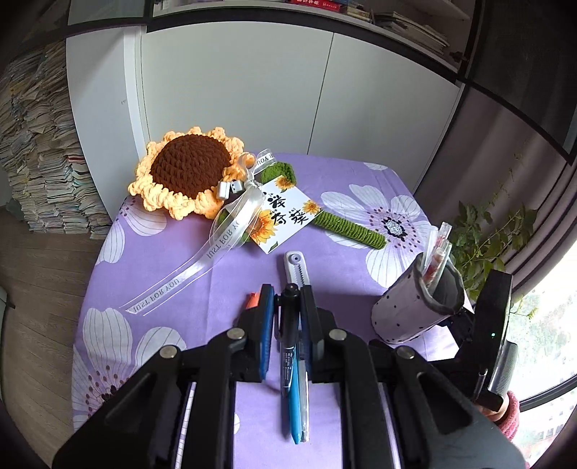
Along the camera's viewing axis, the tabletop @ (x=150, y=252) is 264mm out.
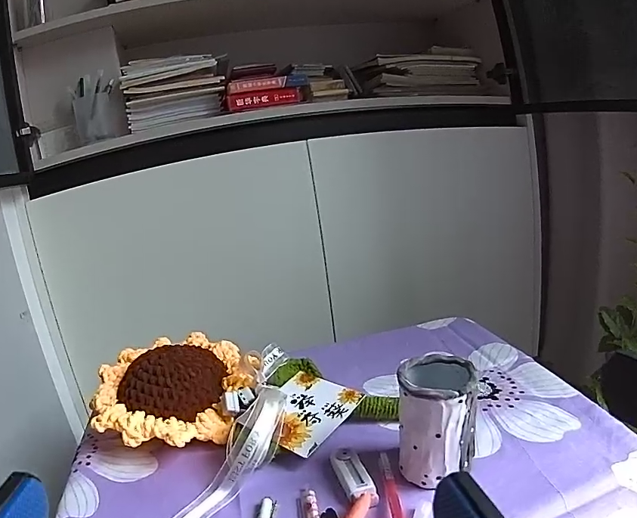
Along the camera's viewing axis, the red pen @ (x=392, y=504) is 336mm out.
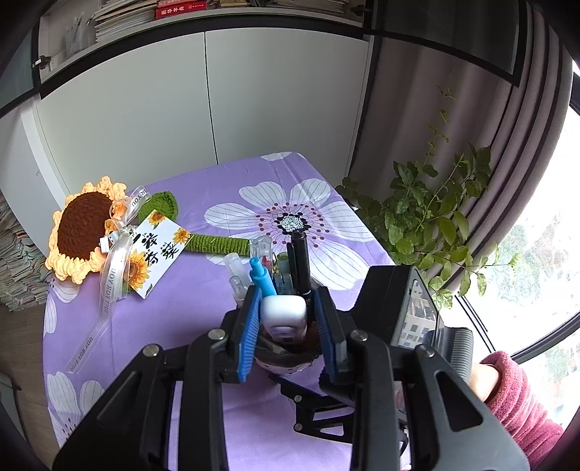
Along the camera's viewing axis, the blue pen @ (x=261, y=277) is 126mm out.
